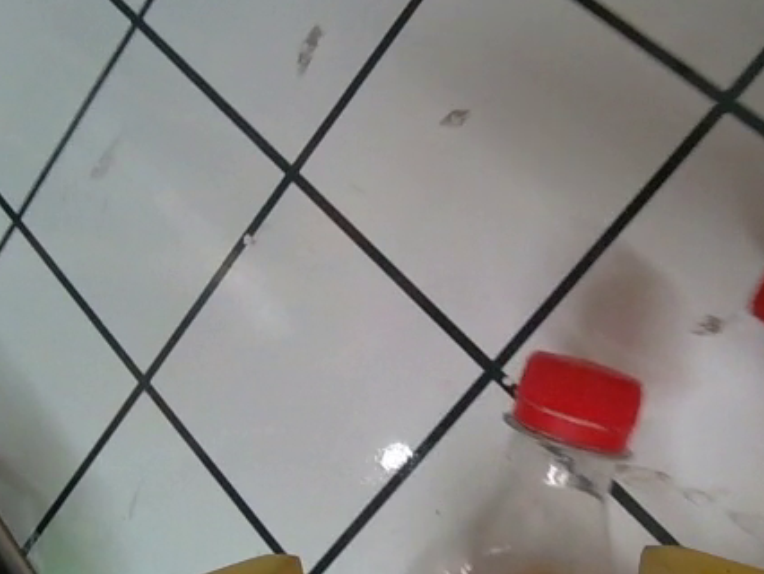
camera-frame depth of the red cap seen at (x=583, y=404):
16.2 centimeters
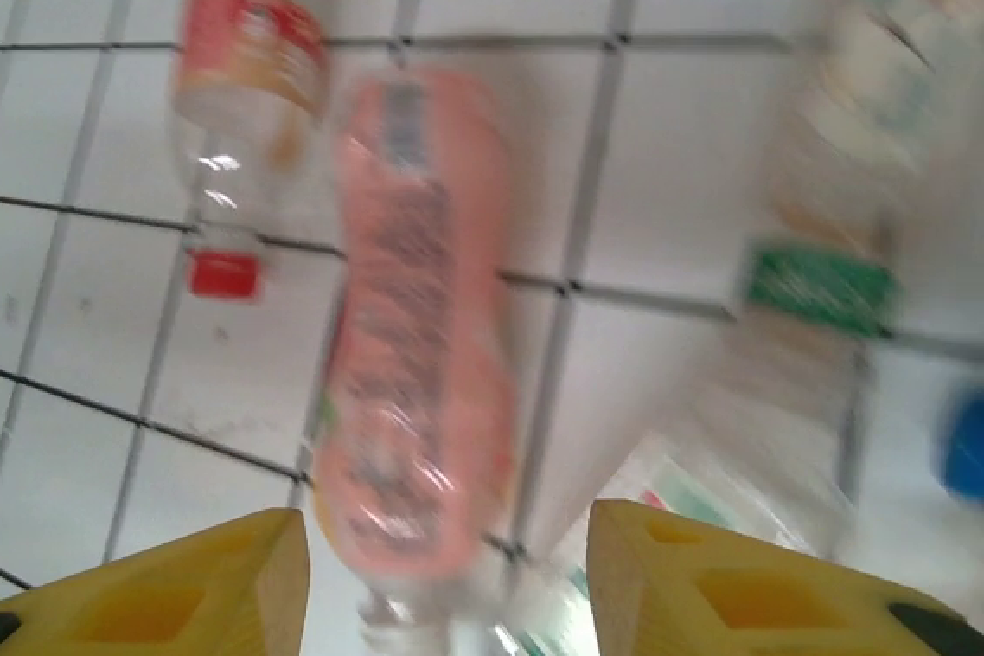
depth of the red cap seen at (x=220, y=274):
28.2 centimeters
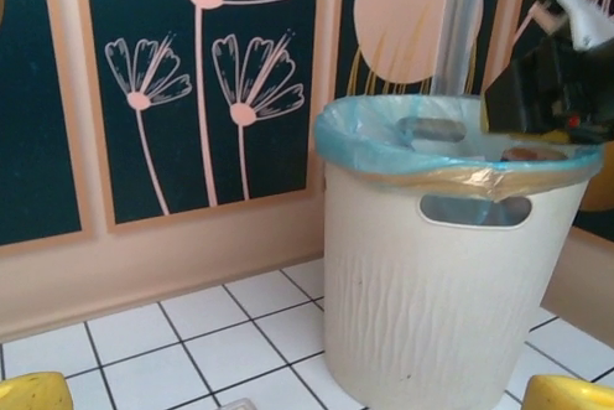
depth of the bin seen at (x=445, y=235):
40.3 centimeters
